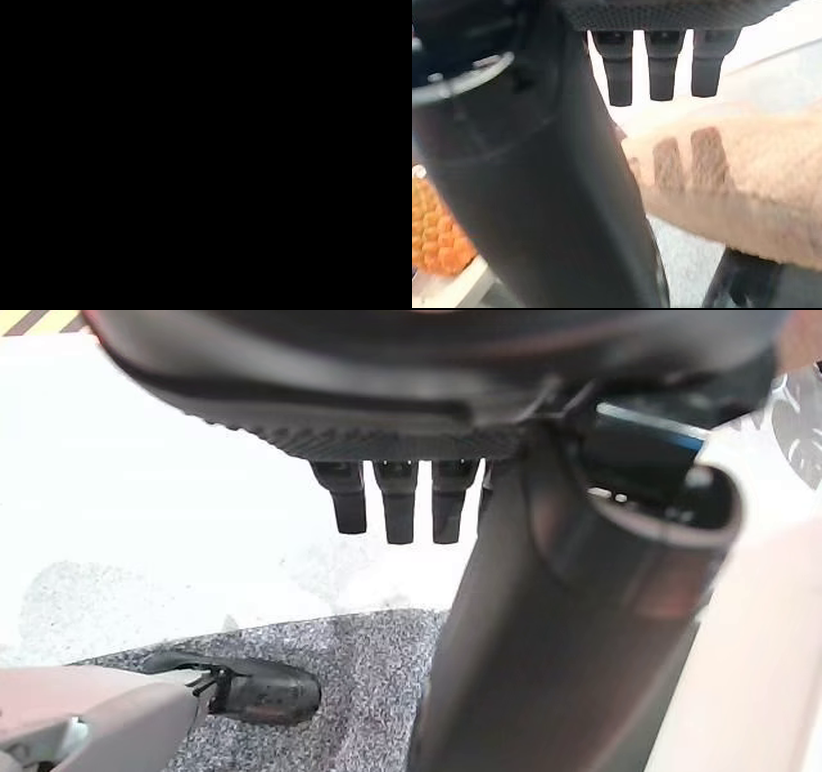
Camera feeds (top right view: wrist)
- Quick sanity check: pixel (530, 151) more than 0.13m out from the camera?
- Nope
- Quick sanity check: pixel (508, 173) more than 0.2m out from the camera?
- Nope
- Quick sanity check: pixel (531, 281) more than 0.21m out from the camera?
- Nope
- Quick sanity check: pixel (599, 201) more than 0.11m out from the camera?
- Nope
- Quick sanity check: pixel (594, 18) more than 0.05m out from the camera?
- Yep
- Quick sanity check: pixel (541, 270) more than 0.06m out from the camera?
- Yep
